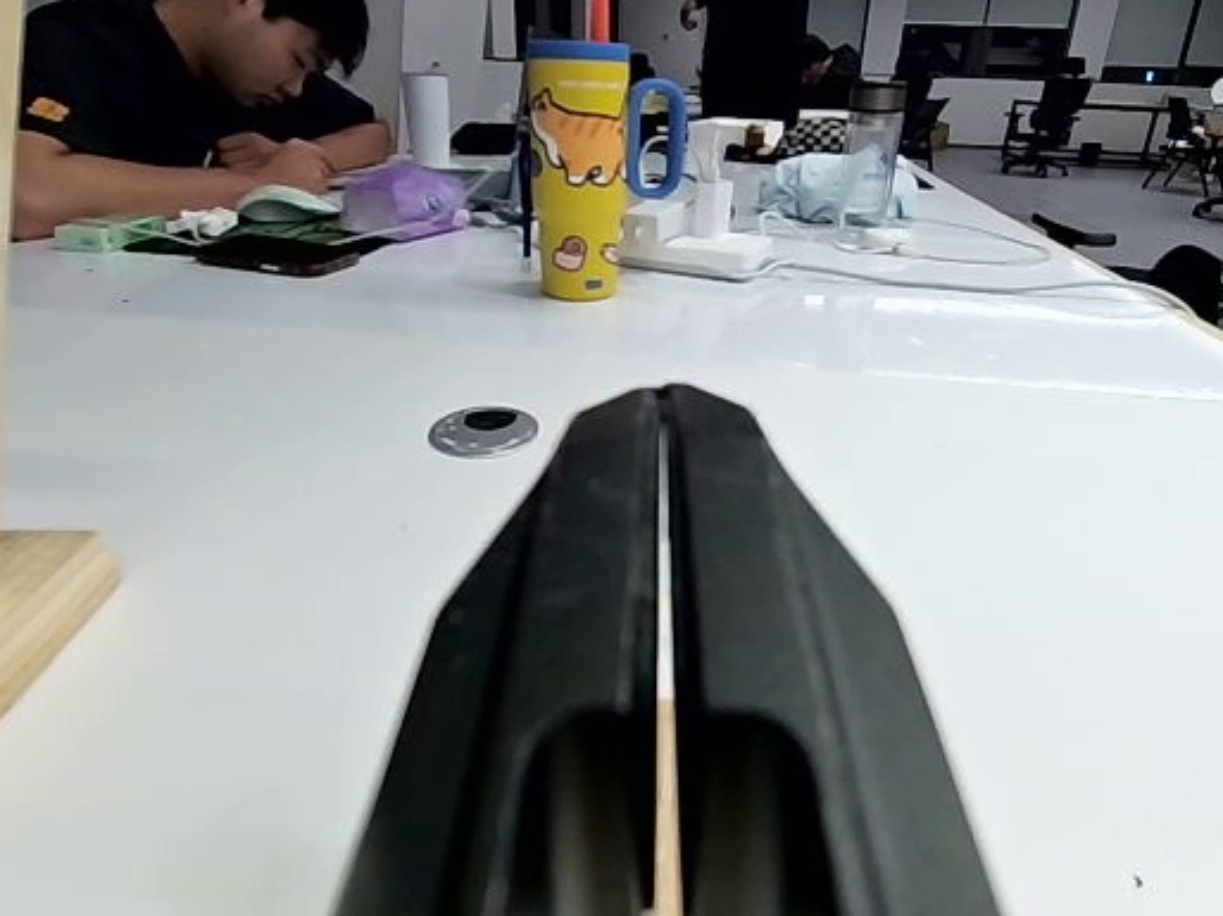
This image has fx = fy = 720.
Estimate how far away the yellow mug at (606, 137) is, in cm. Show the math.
Real size ≈ 20.3 cm
Edges: (606, 44), (606, 296)
Size in the image = 296 - 44 = 252 px
Depth = focal length · real size / size in the image = 720 · 20.3 / 252 = 58.0 cm
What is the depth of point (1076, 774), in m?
0.21
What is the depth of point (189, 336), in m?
0.52
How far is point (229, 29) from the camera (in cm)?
100.7
